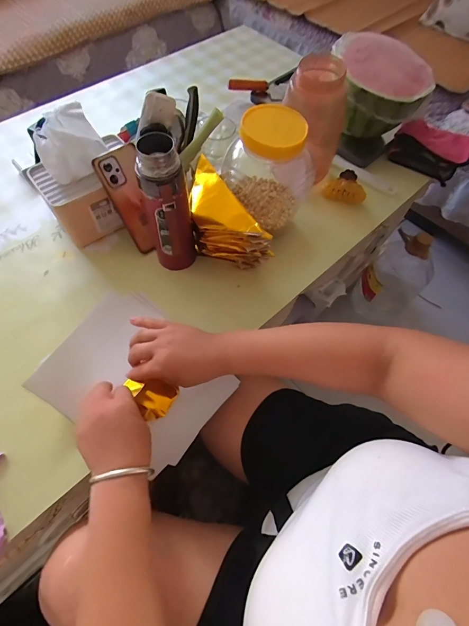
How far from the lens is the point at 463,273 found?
1.147m

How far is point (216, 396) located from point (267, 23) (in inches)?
55.48

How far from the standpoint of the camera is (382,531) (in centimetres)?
25.4

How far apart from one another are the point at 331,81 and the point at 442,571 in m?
0.611

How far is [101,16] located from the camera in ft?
3.602

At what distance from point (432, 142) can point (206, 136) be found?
1.763ft

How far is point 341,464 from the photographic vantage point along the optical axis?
1.092ft

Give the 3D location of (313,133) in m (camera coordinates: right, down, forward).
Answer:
(0.143, -0.325, 0.586)

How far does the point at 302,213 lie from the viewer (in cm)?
61.8

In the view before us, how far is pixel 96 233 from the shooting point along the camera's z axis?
0.574 meters

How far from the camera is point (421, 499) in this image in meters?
0.246

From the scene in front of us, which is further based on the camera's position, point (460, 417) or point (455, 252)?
point (455, 252)

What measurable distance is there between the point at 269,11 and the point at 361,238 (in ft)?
3.607

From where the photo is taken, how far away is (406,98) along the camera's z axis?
1.947 ft

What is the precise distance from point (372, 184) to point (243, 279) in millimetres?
356

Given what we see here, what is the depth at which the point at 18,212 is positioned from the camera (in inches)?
24.52

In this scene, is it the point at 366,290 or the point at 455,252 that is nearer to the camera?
the point at 366,290

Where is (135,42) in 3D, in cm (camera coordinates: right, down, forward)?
(-36.6, -99.8, 119.4)

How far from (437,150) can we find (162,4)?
1192 millimetres

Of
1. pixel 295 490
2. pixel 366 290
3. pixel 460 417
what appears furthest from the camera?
pixel 366 290

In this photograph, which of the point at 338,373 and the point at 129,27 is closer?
the point at 338,373

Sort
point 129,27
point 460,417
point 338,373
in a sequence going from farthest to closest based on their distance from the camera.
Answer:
point 129,27 → point 338,373 → point 460,417

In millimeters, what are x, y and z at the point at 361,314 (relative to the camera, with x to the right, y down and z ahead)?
(426, 6, 1083)
